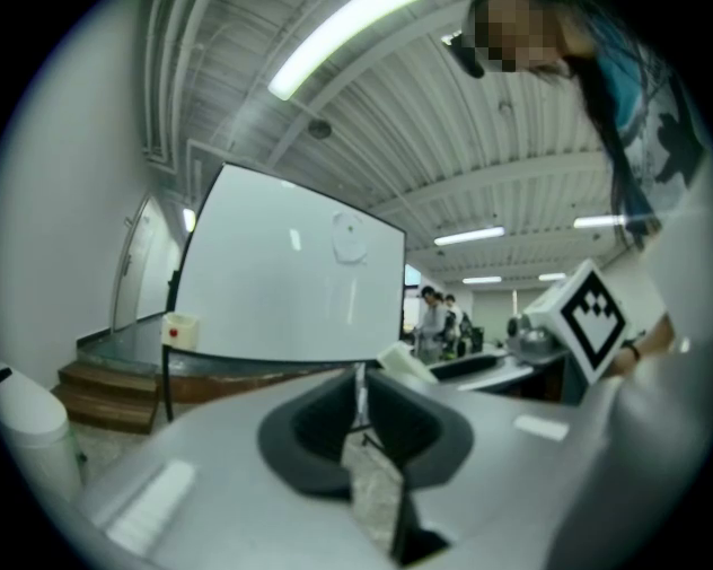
The camera sees the point at 429,209 at a depth of 2.5 meters.
As far as I can tell, the whiteboard at 291,274 is 0.8 meters from the camera.
The point at 456,248 and the whiteboard at 291,274 sit about 4.0 meters from each other.
